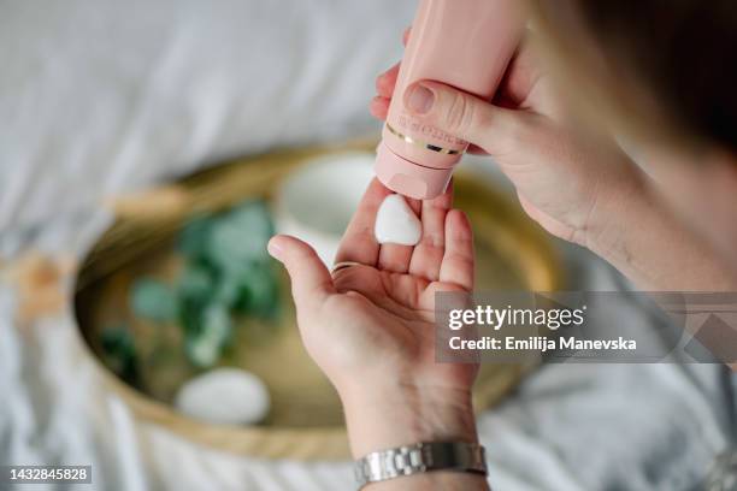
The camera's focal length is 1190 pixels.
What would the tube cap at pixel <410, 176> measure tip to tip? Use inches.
Approximately 1.9 inches.
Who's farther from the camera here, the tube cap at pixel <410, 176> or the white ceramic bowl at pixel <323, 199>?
The white ceramic bowl.
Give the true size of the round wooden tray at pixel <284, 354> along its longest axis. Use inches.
Approximately 14.9 inches.
